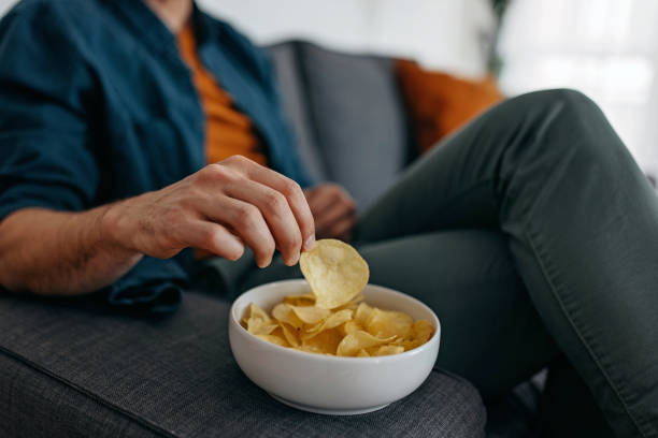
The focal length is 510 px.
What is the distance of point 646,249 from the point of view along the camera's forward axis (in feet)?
1.94

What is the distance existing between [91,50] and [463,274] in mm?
709

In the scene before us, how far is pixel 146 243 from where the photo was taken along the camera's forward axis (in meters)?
0.51

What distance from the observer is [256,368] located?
0.47m

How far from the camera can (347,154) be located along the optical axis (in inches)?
66.7

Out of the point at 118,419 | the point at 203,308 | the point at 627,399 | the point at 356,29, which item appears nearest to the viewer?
the point at 118,419

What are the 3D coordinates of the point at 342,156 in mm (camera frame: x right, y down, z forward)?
(44, -208, 1683)

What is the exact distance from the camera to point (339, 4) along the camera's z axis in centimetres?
272

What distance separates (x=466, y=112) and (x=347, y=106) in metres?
0.48

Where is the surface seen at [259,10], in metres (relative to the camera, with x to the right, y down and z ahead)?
(-0.28, -0.85, 2.06)

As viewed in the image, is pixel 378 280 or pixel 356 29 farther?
pixel 356 29

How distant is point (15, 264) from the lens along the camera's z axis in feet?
2.16

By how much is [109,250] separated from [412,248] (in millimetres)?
428

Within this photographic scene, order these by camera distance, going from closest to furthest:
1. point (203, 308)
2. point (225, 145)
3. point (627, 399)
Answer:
point (627, 399) < point (203, 308) < point (225, 145)

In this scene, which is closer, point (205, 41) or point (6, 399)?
point (6, 399)

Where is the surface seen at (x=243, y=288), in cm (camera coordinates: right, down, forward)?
(-15, 12, 88)

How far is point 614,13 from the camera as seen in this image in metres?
3.22

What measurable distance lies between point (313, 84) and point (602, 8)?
2.54 meters

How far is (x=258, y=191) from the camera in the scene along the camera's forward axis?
0.48 meters

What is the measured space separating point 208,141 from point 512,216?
0.67m

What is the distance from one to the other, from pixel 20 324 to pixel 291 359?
381 mm

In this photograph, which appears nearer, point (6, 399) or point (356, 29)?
point (6, 399)

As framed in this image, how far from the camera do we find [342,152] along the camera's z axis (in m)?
1.69
